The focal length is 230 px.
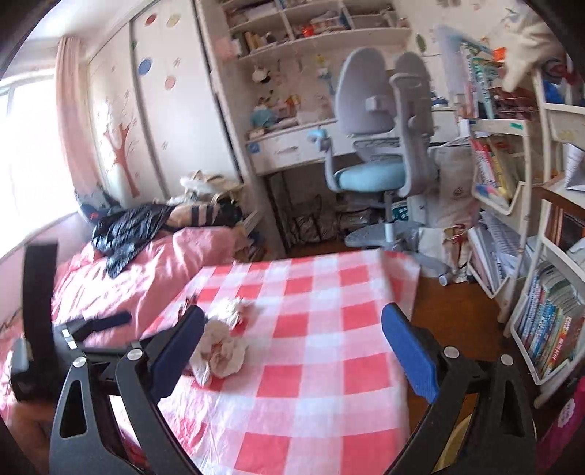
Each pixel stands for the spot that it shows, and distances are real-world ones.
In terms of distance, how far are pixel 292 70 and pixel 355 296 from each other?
1.663m

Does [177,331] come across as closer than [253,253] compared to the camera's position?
Yes

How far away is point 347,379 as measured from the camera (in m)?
0.236

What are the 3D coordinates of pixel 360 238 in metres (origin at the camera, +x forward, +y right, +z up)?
(1.085, 0.337, 0.036)

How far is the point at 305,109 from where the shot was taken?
1464mm

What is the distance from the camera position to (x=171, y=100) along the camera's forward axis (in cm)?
105.0

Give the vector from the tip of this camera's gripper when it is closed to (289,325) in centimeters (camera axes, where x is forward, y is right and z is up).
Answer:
(22.9, -0.6, -9.7)

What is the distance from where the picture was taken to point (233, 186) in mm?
1140

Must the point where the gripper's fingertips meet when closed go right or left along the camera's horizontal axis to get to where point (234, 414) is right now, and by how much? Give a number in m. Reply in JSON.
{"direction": "left", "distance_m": 0.075}

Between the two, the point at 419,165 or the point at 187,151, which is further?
the point at 187,151

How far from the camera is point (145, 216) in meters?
0.921

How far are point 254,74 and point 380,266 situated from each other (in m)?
1.458

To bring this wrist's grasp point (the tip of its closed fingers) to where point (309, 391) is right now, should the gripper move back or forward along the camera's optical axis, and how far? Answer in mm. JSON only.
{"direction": "forward", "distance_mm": 107}

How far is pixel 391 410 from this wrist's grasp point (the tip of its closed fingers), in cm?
18.2

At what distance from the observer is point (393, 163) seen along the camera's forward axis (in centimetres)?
63.9

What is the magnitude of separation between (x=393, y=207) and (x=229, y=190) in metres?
1.013

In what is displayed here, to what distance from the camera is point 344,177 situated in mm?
796

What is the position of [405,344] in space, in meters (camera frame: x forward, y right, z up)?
(0.081, 0.048, -0.042)

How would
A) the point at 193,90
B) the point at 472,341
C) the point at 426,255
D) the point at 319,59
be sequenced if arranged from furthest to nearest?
the point at 319,59, the point at 193,90, the point at 426,255, the point at 472,341

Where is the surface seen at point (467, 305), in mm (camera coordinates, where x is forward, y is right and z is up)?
(703, 728, -248)

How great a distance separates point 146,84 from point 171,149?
57.3 cm

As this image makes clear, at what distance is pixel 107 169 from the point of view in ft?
4.268

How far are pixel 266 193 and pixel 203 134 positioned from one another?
1.800 feet

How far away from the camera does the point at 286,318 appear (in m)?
0.378

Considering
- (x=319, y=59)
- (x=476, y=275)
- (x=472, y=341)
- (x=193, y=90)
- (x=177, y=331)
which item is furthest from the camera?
(x=319, y=59)

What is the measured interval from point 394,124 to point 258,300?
2.163 ft

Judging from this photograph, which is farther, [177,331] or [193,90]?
[193,90]
